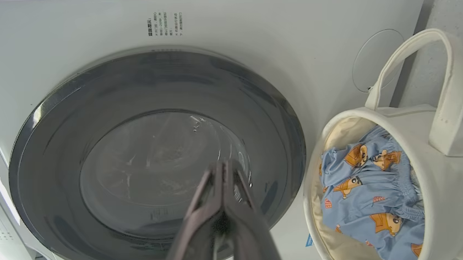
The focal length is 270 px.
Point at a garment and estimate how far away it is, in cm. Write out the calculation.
Pixel: (371, 201)
Edge pixels: (368, 132), (374, 247)
Size in pixels = √((374 - 368)² + (247 - 132)²) = 115 px
Real size ≈ 18.2 cm
Depth = focal length × real size / size in pixels = 270 × 18.2 / 115 = 42.7 cm
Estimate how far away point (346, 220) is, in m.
0.443
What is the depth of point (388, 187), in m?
0.394
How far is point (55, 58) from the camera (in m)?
0.361
